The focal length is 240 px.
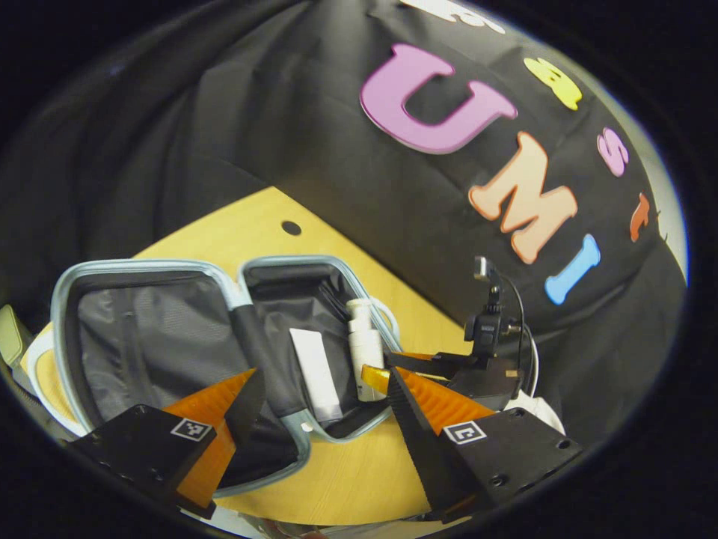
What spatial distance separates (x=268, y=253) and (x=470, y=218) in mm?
506

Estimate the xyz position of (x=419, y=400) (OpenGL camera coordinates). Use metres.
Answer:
(0.032, -0.072, -0.099)

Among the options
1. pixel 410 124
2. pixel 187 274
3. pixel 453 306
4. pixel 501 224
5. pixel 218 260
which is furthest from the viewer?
pixel 453 306

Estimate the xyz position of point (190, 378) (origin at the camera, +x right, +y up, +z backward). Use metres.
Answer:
(-0.173, -0.130, -0.180)

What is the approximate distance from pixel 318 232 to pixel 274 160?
0.261 meters

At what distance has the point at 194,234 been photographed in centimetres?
36.4

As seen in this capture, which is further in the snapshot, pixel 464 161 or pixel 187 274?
pixel 464 161

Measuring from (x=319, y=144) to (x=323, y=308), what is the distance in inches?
17.72

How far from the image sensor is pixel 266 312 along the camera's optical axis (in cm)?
35.3

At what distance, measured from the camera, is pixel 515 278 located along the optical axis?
0.646 m

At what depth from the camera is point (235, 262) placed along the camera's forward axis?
0.391 metres

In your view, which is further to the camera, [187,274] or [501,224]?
[501,224]

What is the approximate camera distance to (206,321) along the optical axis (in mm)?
232

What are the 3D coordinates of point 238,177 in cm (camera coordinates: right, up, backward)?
(-34.7, 31.6, -59.4)

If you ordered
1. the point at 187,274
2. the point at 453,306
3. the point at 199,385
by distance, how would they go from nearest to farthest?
the point at 199,385 < the point at 187,274 < the point at 453,306

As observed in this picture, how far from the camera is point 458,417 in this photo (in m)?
0.080

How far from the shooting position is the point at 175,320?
0.207 m

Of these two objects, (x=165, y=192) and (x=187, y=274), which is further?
(x=165, y=192)

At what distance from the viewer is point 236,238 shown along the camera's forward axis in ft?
1.414

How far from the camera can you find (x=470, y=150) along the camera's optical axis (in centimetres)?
46.8

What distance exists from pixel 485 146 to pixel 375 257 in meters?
0.471

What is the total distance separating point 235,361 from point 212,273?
130mm

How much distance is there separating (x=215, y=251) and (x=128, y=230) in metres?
0.537
